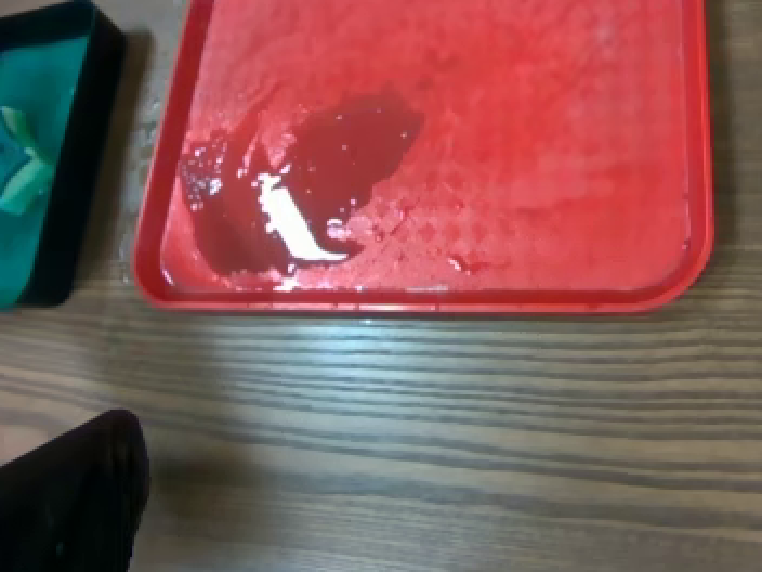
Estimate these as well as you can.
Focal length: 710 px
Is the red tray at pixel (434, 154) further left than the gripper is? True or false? true
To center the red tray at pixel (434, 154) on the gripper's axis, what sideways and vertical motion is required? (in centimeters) 3.5 cm left, 10.4 cm down
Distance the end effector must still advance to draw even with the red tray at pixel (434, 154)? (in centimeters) 36.5 cm
